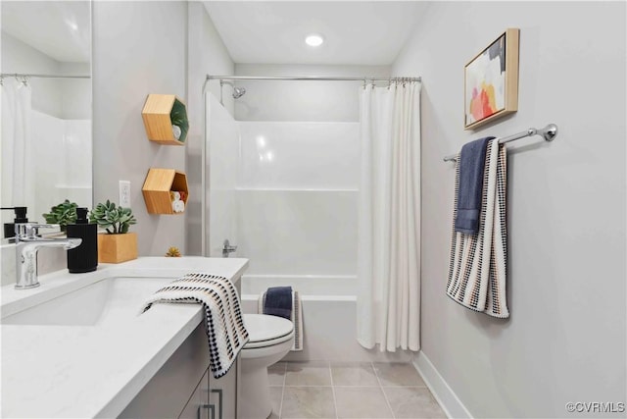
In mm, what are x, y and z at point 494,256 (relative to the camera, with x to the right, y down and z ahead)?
(702, 183, 1321)

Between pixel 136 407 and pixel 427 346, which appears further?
pixel 427 346

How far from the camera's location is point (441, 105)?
2.00 metres

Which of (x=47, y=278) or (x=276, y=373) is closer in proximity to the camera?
(x=47, y=278)

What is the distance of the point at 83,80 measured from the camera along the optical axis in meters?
1.20

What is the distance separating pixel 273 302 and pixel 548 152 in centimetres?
181

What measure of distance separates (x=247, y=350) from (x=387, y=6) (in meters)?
2.28

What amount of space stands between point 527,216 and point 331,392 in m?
1.50

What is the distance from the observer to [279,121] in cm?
334

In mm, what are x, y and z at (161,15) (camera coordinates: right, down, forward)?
(-815, -1038, 1819)

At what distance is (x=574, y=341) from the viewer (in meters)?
1.00

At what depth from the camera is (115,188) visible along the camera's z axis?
142cm

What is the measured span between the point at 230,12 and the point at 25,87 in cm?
176

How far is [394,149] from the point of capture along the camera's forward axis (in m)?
2.27

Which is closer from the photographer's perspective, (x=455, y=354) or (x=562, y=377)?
(x=562, y=377)

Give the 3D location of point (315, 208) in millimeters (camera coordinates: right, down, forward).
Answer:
(24, -10, 3328)

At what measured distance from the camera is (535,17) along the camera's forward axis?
1.16m

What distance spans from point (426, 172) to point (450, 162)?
0.36 metres

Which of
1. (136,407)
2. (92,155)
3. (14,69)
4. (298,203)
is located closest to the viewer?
(136,407)

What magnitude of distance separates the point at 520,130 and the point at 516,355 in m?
0.84

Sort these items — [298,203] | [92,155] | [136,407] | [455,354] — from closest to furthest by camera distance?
[136,407] < [92,155] < [455,354] < [298,203]

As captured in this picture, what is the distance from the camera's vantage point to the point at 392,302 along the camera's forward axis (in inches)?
88.8

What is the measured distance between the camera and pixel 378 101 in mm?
2314
